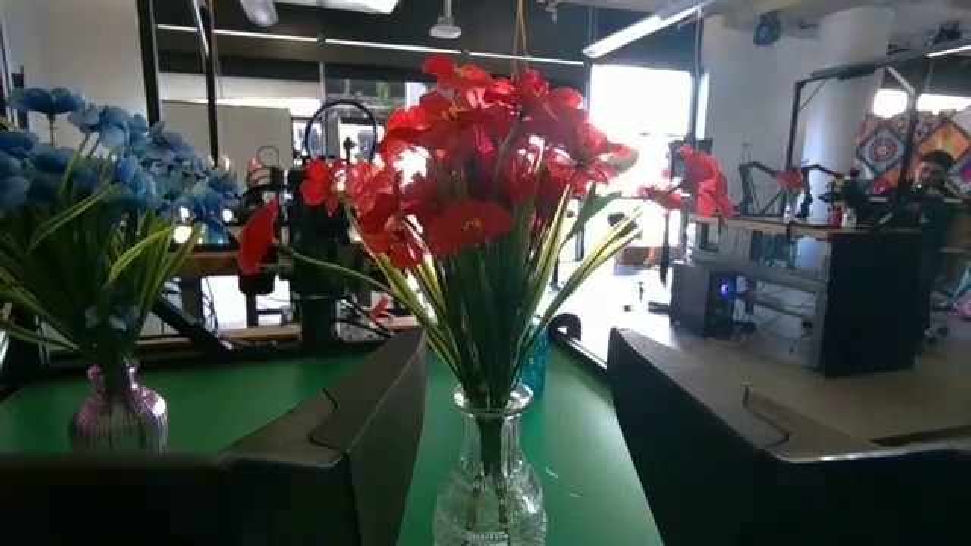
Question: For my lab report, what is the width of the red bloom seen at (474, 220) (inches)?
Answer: 0.9 in

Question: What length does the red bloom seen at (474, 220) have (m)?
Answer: 0.038 m

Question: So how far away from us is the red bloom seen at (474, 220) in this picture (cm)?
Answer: 22.6 cm

